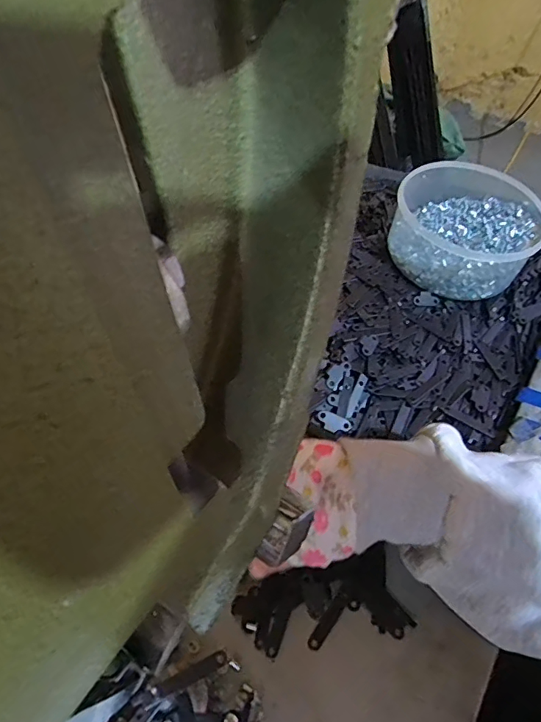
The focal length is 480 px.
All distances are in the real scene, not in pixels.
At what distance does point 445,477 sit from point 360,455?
0.050 meters

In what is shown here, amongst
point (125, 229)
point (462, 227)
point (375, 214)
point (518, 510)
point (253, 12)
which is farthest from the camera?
point (375, 214)

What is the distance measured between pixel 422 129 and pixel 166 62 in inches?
74.88

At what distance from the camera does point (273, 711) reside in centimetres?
29.3

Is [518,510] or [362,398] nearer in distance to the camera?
[518,510]

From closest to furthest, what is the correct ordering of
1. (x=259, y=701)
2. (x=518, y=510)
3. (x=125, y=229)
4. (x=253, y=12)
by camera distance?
(x=125, y=229) → (x=253, y=12) → (x=518, y=510) → (x=259, y=701)

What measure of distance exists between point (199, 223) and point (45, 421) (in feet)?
0.231

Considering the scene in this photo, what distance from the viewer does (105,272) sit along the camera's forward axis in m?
0.072

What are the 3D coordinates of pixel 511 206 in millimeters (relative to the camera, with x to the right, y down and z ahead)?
(262, -168, 523)

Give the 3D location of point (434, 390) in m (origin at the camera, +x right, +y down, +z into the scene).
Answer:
(0.145, 0.026, 0.425)

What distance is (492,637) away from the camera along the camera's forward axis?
0.304 m

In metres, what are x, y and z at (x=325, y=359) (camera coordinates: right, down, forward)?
(0.051, -0.001, 0.450)

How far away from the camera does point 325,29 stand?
0.324ft

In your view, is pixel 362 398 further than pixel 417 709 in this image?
Yes

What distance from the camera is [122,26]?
8.7 cm

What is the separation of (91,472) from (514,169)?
9.622 ft

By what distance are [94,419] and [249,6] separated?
9.2 centimetres

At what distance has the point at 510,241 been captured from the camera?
488mm

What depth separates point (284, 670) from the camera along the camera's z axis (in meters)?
0.307

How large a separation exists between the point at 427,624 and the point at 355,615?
4.7 centimetres

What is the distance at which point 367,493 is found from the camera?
27.4 cm

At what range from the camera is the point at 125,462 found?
0.088 metres

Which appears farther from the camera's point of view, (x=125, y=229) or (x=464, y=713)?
(x=464, y=713)
